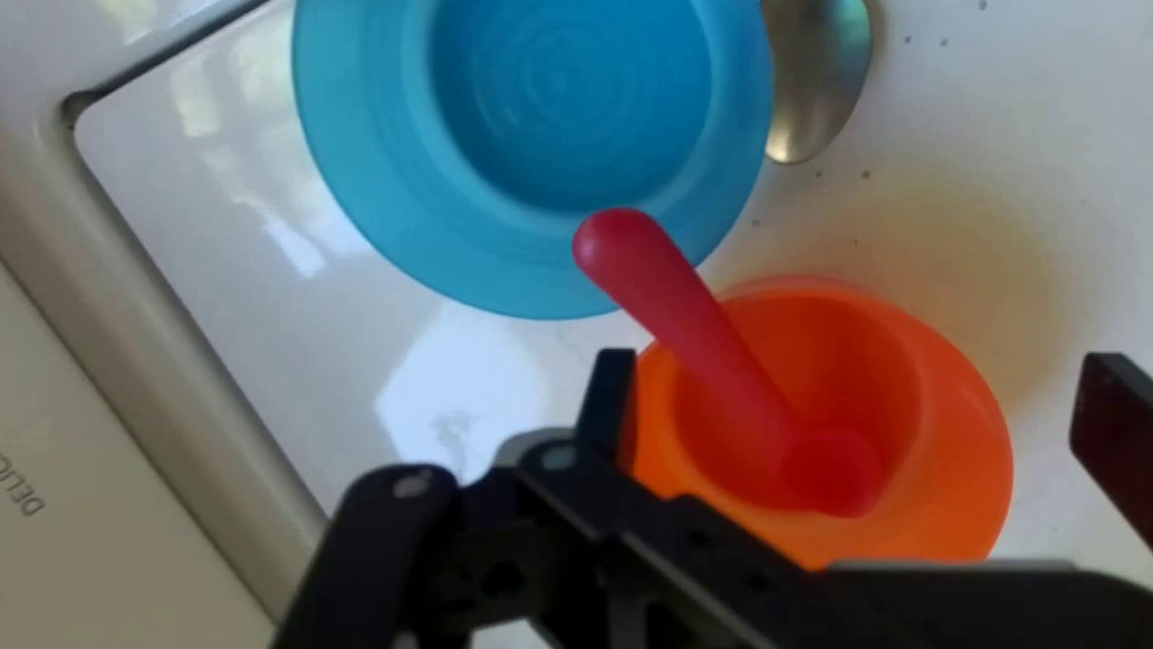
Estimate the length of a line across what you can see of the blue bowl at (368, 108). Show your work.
Real size ~ 12.0 cm
Edges: (296, 103), (771, 103)
Size in the image = 771 - 296 = 475 px
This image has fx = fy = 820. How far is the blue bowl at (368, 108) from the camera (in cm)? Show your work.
Depth = focal length * real size / size in the image = 820 * 12.0 / 475 = 20.7 cm
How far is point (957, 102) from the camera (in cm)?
23.5
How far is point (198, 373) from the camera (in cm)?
29.1
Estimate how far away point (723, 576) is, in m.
0.085
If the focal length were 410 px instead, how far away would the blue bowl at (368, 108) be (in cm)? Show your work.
Depth = focal length * real size / size in the image = 410 * 12.0 / 475 = 10.4 cm
